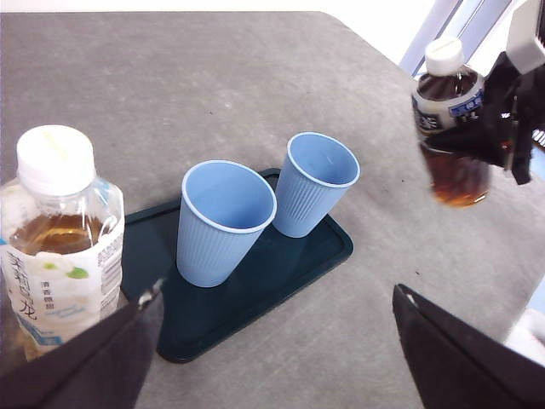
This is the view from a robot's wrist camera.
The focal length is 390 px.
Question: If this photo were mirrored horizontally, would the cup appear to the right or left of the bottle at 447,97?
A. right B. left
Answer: A.

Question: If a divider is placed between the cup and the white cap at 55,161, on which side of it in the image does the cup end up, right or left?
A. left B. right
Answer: B.

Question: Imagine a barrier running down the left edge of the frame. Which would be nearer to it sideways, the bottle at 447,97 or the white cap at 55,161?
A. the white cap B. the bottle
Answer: A.

